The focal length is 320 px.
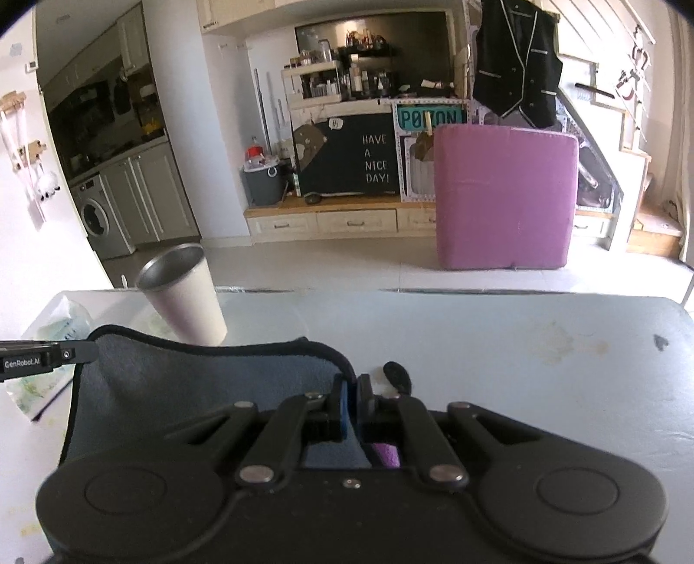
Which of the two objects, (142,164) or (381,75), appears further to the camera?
(142,164)

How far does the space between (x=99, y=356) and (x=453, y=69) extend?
7.208 ft

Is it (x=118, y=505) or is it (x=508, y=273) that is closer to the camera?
(x=118, y=505)

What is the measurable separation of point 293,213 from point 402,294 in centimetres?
171.5

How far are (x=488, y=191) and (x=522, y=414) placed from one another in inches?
54.87

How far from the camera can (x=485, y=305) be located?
1.117 ft

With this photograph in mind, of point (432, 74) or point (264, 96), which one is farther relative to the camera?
point (264, 96)

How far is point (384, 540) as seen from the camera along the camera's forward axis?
40 millimetres

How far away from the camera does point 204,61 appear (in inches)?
53.01

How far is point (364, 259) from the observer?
5.943ft

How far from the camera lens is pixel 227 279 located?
184.8 cm

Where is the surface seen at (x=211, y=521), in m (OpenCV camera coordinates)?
(-0.024, 0.037, 0.041)

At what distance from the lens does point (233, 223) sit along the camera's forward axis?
2068 millimetres

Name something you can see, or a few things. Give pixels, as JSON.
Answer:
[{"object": "towel", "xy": [208, 382]}]

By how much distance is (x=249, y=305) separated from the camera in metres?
0.394

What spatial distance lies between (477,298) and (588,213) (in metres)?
1.878

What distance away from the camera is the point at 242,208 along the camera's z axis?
200.5 cm

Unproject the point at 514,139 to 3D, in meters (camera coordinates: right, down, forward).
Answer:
(0.745, -0.746, 1.226)
